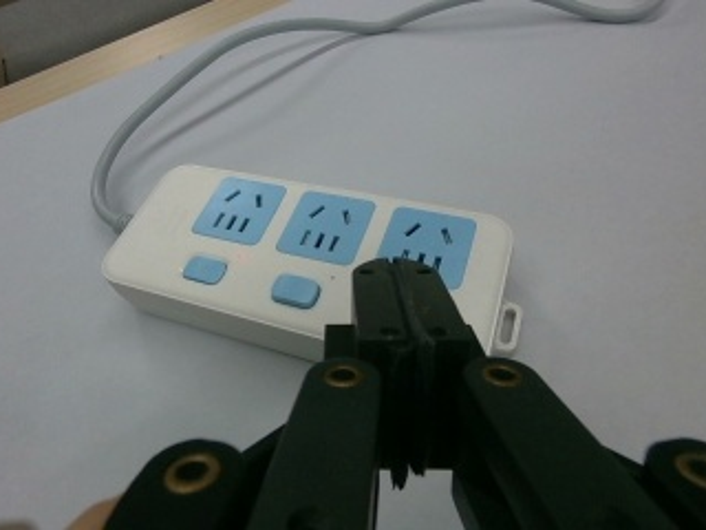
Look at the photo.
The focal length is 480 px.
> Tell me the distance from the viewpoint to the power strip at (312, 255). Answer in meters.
0.192 m
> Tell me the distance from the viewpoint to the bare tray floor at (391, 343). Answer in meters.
I can't see the bare tray floor here.
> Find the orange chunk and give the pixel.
There isn't an orange chunk in this view.
